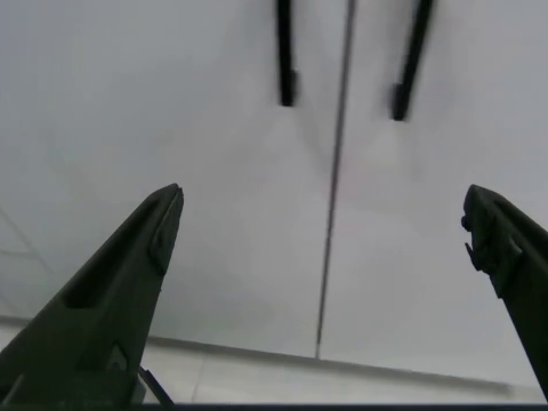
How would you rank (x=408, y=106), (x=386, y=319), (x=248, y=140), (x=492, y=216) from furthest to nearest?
(x=386, y=319), (x=248, y=140), (x=408, y=106), (x=492, y=216)

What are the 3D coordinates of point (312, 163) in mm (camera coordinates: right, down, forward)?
(34, -37, 333)

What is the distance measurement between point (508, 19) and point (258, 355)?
2.094ft

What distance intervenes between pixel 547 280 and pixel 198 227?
37.5 centimetres

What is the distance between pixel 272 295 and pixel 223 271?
0.239ft

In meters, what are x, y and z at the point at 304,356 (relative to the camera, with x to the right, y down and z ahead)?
(0.050, 0.247, 0.610)

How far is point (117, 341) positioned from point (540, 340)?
0.093 m

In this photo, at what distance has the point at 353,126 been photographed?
298 millimetres

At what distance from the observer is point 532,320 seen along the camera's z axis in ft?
0.275

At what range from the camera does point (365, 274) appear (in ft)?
1.400

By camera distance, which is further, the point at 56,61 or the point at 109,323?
the point at 56,61

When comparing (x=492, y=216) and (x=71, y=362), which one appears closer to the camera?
(x=71, y=362)

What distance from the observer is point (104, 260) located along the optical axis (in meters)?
0.087

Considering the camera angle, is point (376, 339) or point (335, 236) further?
point (376, 339)

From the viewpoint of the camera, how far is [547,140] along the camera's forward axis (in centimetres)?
27.4

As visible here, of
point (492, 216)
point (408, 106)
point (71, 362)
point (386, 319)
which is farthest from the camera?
point (386, 319)

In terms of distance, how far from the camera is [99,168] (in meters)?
0.386

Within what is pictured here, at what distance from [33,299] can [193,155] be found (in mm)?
466

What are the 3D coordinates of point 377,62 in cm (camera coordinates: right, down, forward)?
(7.3, -10.2, 26.0)

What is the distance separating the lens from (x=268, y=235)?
0.411 m

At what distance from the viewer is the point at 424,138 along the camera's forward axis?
0.293 meters

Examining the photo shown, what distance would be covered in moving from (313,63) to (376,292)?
11.45 inches

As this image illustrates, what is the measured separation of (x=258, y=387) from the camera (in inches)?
26.00
